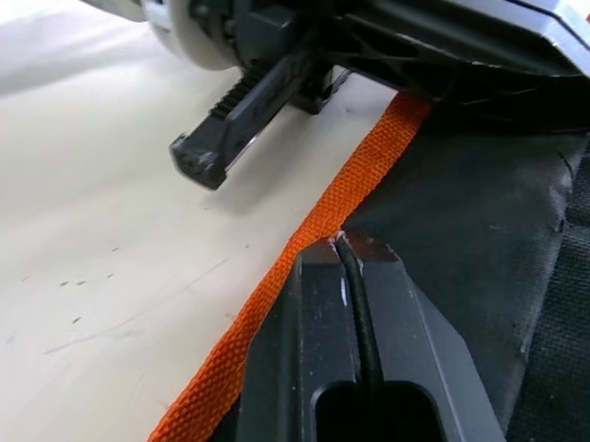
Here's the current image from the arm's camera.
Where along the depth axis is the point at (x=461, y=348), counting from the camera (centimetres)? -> Approximately 6.5cm.
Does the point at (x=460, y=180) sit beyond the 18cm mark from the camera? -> No.
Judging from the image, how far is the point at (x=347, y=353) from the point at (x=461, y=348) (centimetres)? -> Approximately 1.8cm.
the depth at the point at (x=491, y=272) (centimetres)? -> Approximately 9.1cm.
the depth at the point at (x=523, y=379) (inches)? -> Approximately 3.2in.
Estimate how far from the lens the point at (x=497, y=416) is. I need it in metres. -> Approximately 0.077m.
